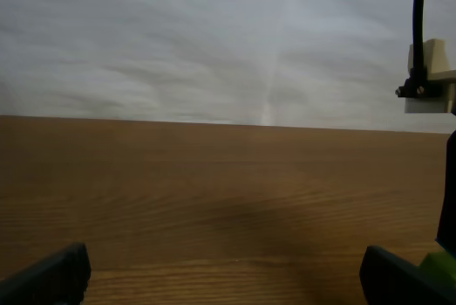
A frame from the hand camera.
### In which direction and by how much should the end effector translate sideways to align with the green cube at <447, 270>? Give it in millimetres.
right by 167 mm

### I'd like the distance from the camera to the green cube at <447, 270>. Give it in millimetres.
214 mm

